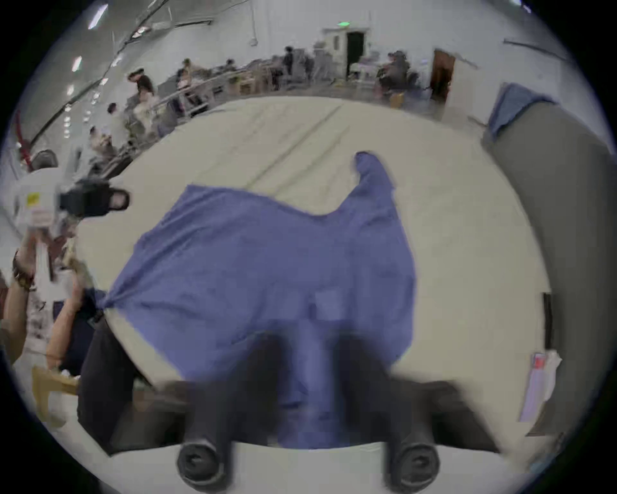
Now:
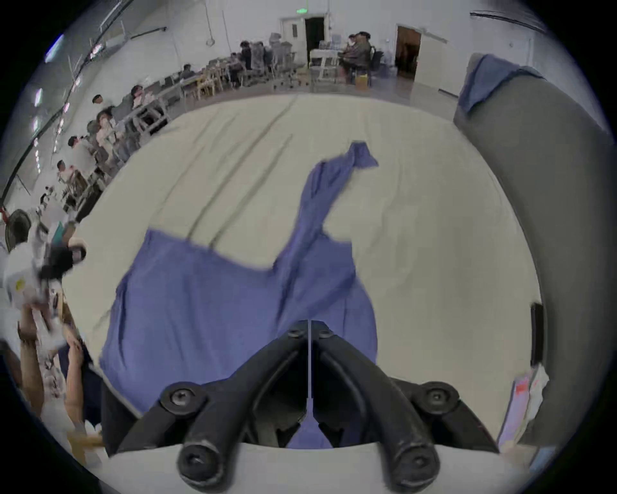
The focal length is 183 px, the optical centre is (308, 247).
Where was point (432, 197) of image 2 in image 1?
[459, 196]
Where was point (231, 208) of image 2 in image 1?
[289, 173]
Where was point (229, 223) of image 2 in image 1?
[287, 184]
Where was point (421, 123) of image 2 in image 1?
[449, 140]
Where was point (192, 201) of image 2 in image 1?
[247, 164]
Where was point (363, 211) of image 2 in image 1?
[405, 194]
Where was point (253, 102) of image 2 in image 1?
[299, 100]
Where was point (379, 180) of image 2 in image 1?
[417, 175]
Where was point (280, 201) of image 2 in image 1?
[335, 175]
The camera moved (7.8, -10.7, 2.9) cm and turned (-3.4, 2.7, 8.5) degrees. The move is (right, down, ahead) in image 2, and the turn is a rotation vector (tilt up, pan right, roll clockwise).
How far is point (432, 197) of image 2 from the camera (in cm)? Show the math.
In image 1: (459, 196)
Lens distortion: too large to triangulate
Depth by eye ≈ 36.9 cm
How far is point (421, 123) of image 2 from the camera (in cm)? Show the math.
In image 1: (449, 140)
Lens distortion: too large to triangulate
Depth by eye ≈ 60.2 cm
